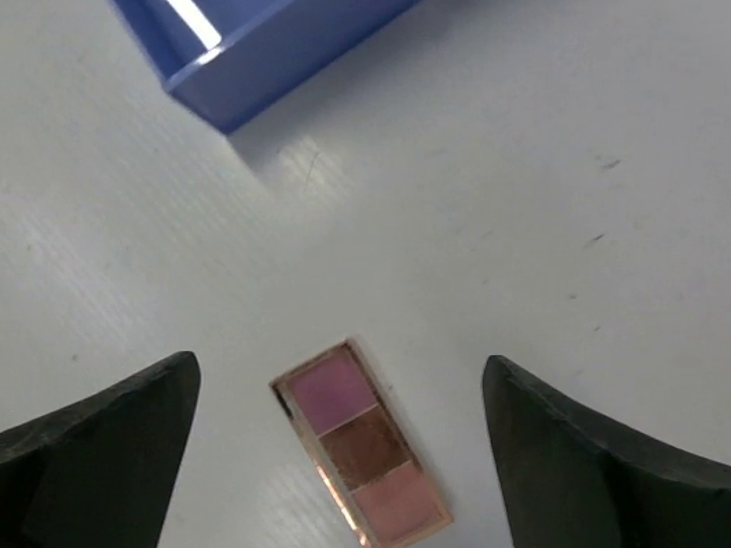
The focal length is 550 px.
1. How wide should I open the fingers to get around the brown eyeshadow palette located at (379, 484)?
46 millimetres
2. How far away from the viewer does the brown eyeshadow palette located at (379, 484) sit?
Roughly 267 millimetres from the viewpoint.
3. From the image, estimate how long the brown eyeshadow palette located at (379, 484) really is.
close to 103 millimetres
